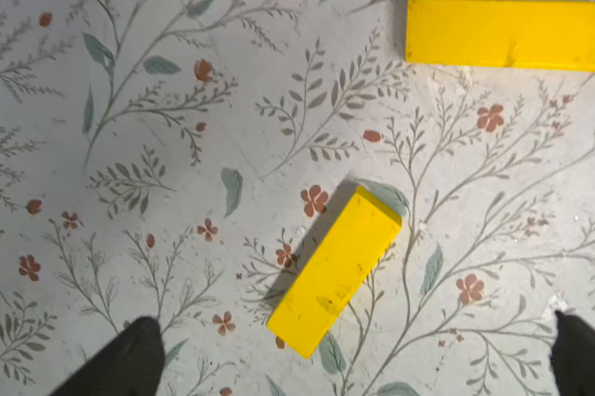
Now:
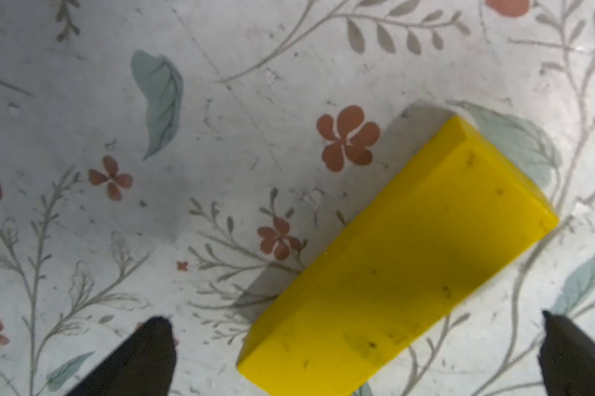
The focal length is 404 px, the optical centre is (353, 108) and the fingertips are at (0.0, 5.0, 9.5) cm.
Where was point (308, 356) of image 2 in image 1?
[300, 312]
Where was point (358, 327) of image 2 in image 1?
[322, 291]
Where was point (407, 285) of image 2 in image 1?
[342, 264]
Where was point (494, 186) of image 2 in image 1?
[370, 212]
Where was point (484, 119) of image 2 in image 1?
[372, 186]
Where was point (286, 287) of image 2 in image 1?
[290, 283]
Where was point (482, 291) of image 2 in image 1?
[386, 275]
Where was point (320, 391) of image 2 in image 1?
[307, 333]
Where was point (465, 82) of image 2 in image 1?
[361, 170]
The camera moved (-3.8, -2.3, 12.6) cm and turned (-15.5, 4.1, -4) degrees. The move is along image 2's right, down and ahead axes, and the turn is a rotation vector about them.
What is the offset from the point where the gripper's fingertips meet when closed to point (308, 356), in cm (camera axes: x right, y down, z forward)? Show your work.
Match in image 1: (300, 312)
Lens distortion: small
Without the rotation = (300, 312) rotated by (15.5, -4.1, 4) degrees = (267, 186)
Shift in y = 186 − 356 = -170 px
Pixels from centre = 186 − 108 = 78 px
Depth = (focal length × move down − pixels from centre × move ahead) / shift = (404 × (-2.3) − 78 × 12.6) / (-170) = (-929.2 − 982.8) / (-170) = -1912 / (-170) = 11.2 cm
Right of the camera ≈ -1.3 cm
Down from the camera ≈ 6.5 cm
From the fingertips = (right, down, depth) − fingertips = (-1.3, 6.5, 11.2) − (0.0, 5.0, 9.5) = (-1.3, 1.5, 1.7) cm
Between the fingers? no
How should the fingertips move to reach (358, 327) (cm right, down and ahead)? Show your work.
Match in image 1: (322, 291)
Lens distortion: small
Without the rotation = (322, 291) rotated by (15.5, -4.1, 4) degrees = (288, 169)
Shift in y = 169 − 327 = -158 px
Pixels from centre = 169 − 108 = 61 px
Depth = (focal length × move down − pixels from centre × move ahead) / shift = (404 × (-2.3) − 61 × 12.6) / (-158) = (-929.2 − 768.6) / (-158) = -1697.8 / (-158) = 10.7 cm
Right of the camera ≈ 0.1 cm
Down from the camera ≈ 5.4 cm
From the fingertips = (right, down, depth) − fingertips = (0.1, 5.4, 10.7) − (0.0, 5.0, 9.5) = (0.1, 0.4, 1.2) cm
Between the fingers? maybe
